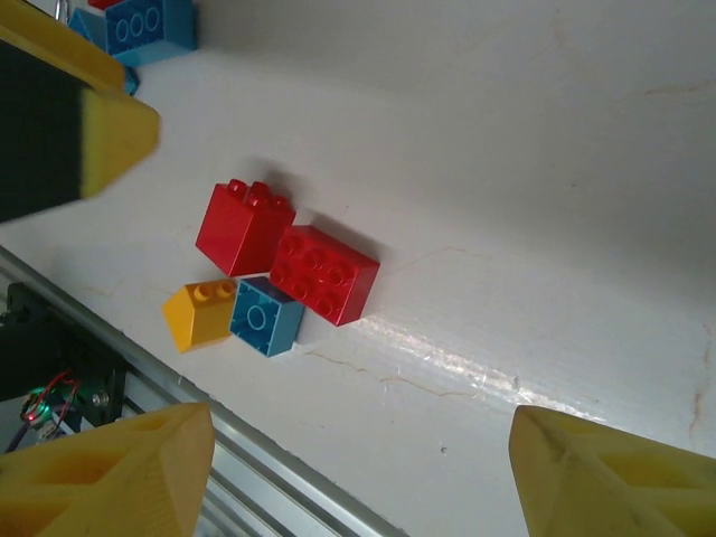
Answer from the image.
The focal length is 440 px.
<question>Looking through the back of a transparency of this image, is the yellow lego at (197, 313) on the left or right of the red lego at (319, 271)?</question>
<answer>Right.</answer>
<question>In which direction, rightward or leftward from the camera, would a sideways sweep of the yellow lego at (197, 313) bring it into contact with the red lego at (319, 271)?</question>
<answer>Rightward.</answer>
